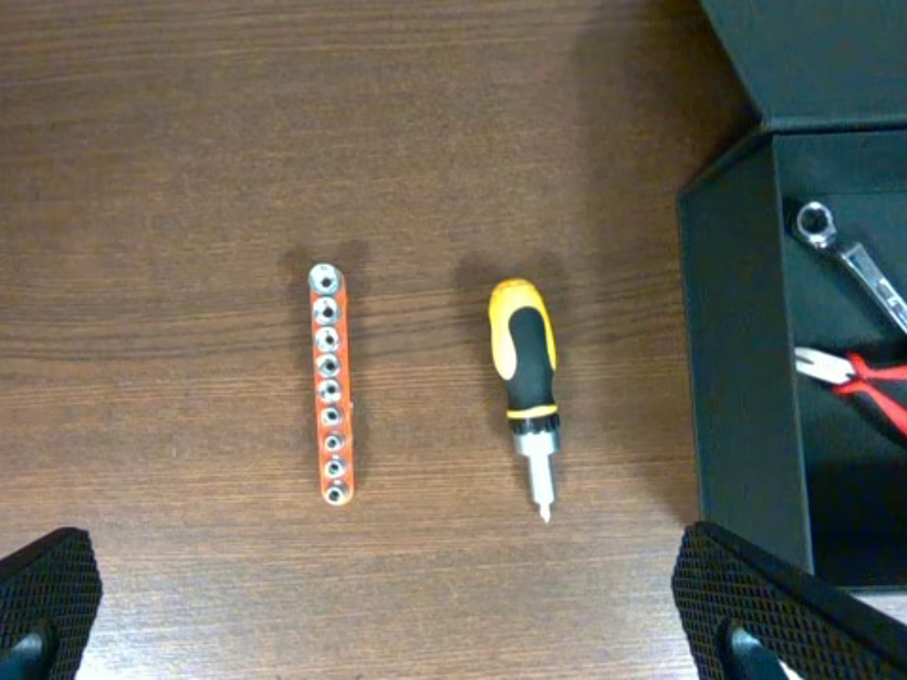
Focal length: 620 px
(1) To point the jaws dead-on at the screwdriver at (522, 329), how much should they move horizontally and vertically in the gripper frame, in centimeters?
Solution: It's 6.2 cm to the right and 5.0 cm down in the gripper's frame.
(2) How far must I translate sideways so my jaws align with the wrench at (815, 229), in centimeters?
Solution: Probably 21.8 cm to the right.
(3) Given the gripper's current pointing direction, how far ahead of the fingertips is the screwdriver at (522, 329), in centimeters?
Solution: 19.2 cm ahead.
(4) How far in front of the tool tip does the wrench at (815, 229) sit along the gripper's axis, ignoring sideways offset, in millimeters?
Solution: 236 mm forward.
